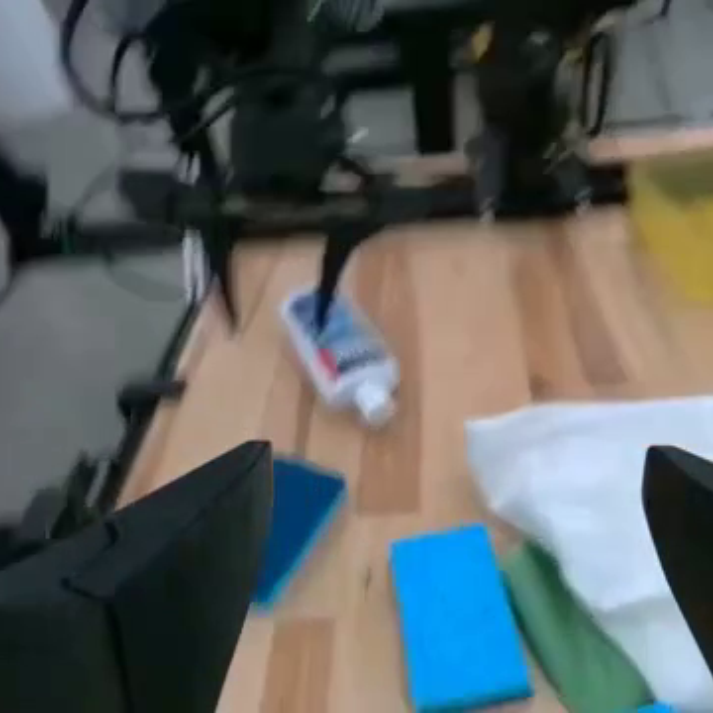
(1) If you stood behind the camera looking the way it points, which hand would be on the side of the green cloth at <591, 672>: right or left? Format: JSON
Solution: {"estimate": "right"}
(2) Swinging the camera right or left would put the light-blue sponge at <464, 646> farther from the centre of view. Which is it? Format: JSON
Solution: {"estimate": "left"}
